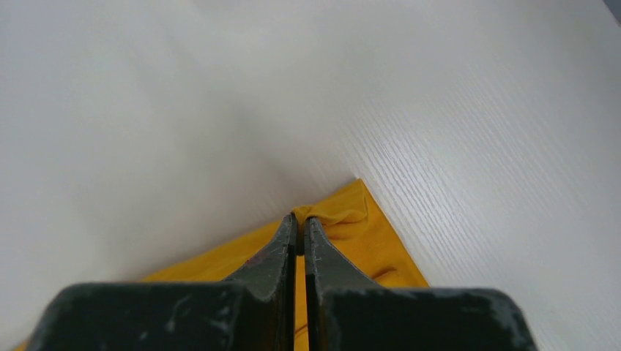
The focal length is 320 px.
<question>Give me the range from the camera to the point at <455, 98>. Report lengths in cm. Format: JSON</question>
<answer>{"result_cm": 22.8}</answer>
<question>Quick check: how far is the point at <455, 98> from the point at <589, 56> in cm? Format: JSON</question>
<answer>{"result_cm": 9.6}</answer>
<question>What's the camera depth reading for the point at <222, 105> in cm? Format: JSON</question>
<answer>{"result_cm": 24.0}</answer>
